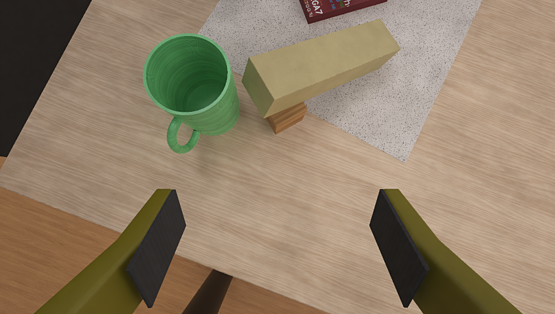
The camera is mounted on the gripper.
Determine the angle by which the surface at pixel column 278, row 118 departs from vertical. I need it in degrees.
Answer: roughly 90 deg
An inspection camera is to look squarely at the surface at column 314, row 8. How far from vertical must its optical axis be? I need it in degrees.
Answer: roughly 0 deg
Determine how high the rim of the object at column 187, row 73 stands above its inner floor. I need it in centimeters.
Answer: roughly 10 centimetres
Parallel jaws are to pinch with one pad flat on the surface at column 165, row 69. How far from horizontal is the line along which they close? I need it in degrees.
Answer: roughly 1 deg
